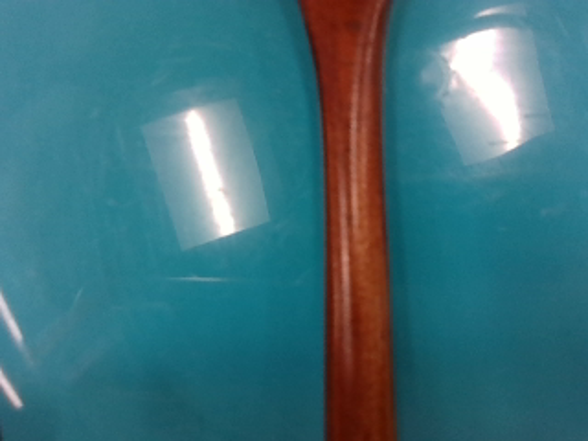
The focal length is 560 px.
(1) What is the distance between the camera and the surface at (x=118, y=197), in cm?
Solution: 8.9 centimeters
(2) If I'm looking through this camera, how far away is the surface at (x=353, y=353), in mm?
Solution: 76 millimeters
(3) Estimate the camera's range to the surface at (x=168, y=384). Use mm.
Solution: 86 millimeters
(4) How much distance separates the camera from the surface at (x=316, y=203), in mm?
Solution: 86 millimeters
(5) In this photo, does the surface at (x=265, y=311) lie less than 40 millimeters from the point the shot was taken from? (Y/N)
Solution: N
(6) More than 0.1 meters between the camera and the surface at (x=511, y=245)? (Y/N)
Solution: N
